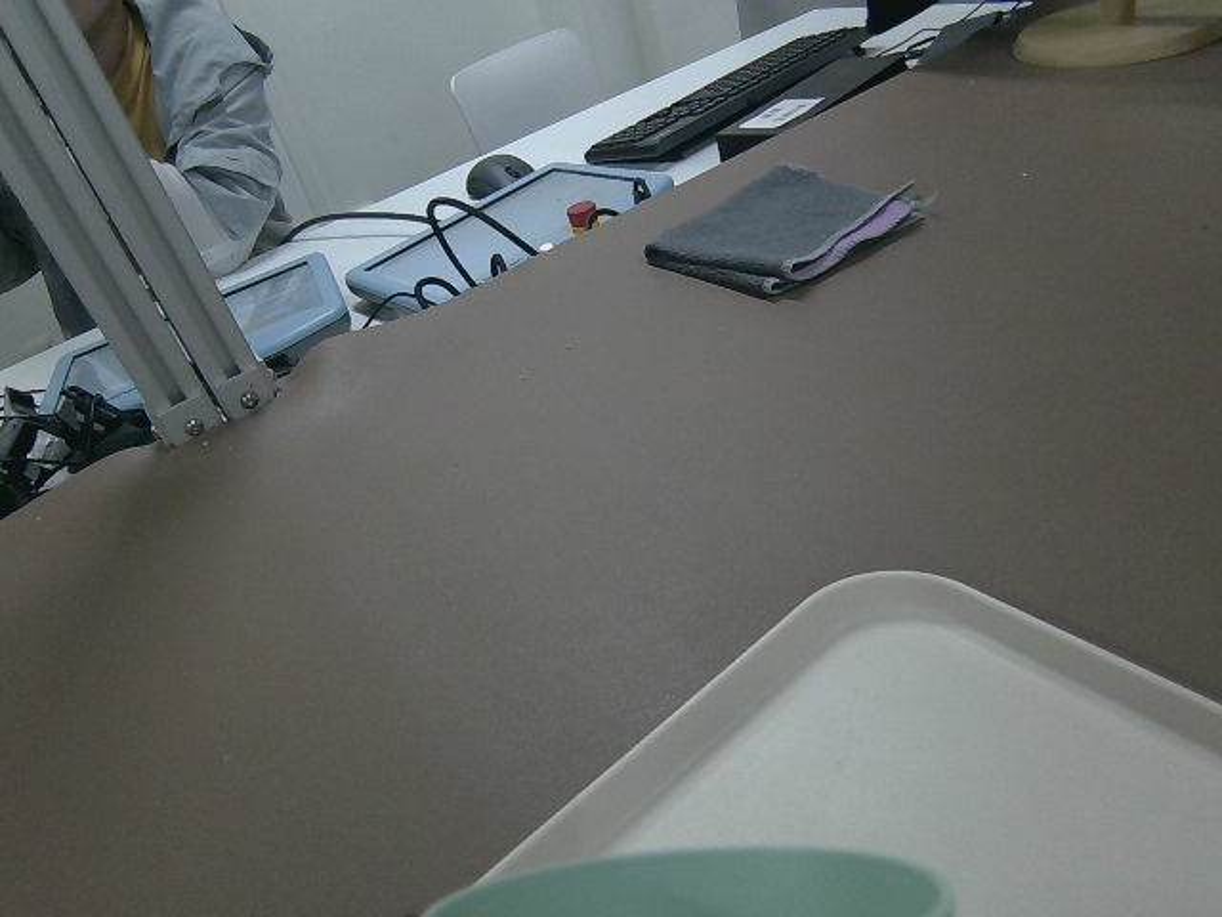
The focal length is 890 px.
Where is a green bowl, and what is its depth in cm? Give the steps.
Position in the image: (760, 879)
Endpoints: (480, 882), (946, 882)
Apparent span = 946 - 480 = 466 px
Physical span ~ 11.4 cm
Distance = focal length * physical span / apparent span = 890 * 11.4 / 466 = 21.8 cm
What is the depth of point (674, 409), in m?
0.407
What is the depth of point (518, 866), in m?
0.230
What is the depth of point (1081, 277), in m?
0.413
